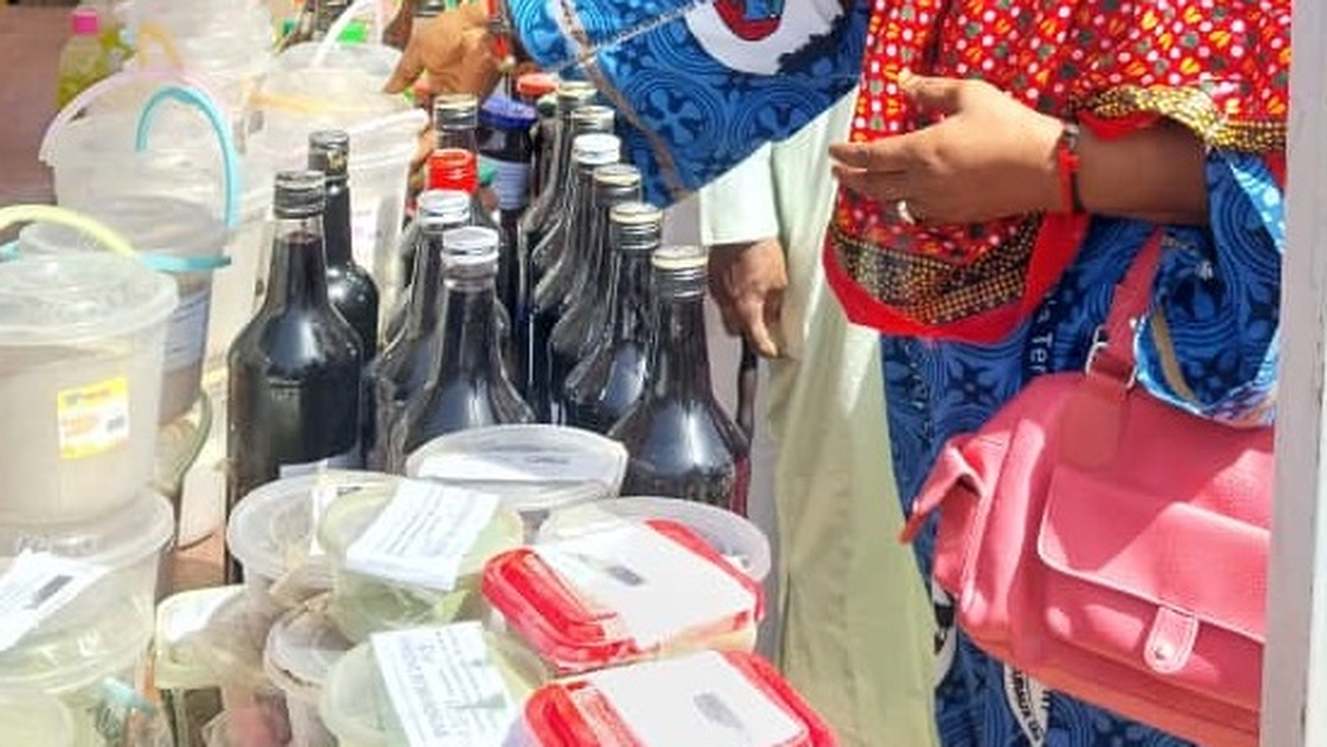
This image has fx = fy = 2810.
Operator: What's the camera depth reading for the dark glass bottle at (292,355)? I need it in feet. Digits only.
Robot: 7.0
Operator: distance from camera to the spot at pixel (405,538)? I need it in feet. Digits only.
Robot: 5.9
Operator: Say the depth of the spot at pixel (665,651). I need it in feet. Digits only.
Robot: 5.7
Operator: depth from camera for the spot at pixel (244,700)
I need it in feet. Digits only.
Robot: 6.2
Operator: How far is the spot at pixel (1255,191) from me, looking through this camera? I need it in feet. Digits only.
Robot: 6.3
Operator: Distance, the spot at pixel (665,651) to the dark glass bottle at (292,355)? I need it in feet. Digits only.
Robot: 1.7
